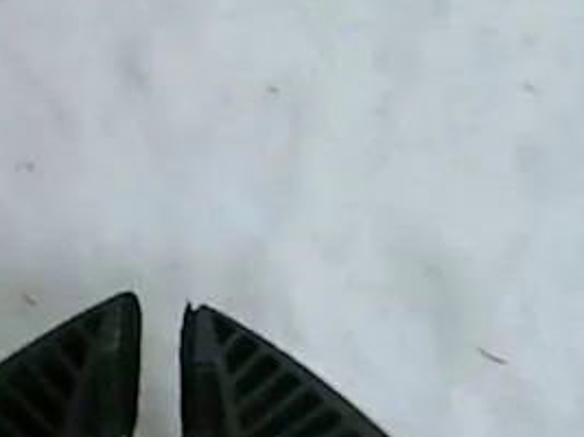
viewer distance to the point at 47,95	0.161 meters
the point at 47,95 distance from the point at 412,16	0.062 meters
the point at 536,5 distance from viewpoint	0.169 meters
d(the point at 526,333, the point at 252,189)	0.049 meters
